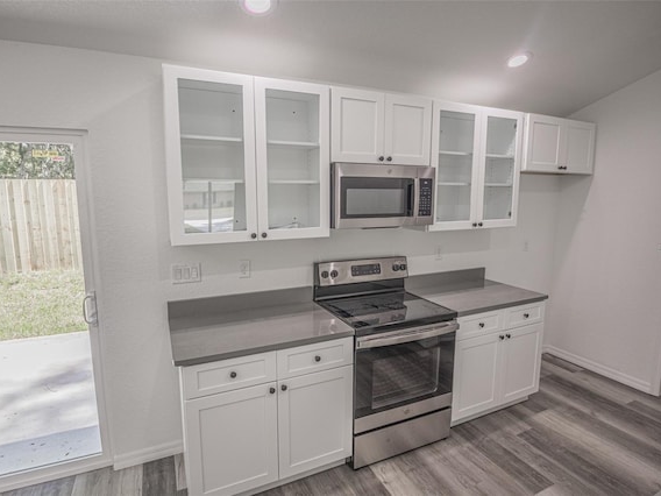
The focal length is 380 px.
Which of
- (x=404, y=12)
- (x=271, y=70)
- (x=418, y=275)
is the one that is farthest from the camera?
(x=418, y=275)

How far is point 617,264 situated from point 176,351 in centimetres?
357

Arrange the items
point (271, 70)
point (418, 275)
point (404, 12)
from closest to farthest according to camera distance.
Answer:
point (404, 12) < point (271, 70) < point (418, 275)

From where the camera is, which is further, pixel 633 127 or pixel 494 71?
pixel 633 127

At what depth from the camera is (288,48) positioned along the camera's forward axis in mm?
2105

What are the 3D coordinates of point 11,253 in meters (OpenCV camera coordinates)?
(-1.70, 0.03, 2.01)

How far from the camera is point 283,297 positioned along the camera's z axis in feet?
8.24

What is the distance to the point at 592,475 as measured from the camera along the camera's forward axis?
223 cm

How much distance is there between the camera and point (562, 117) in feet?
11.6

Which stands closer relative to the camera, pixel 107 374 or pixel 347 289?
pixel 107 374

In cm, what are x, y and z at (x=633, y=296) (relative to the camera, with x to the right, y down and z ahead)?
(256, 41, 321)

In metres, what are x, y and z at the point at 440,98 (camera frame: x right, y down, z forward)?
(0.82, -1.12, 2.84)

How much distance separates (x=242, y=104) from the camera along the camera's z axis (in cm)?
200

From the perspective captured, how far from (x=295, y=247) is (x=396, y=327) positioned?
0.85 meters

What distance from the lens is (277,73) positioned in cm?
232

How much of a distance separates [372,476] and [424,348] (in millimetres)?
797

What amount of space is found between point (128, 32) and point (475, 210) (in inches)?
93.7

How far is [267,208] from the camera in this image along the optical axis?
2114mm

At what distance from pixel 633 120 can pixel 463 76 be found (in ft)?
5.34

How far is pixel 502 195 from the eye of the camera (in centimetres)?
293

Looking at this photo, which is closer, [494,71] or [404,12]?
[404,12]

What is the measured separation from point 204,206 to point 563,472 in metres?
2.61

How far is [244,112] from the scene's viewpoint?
1.99 metres
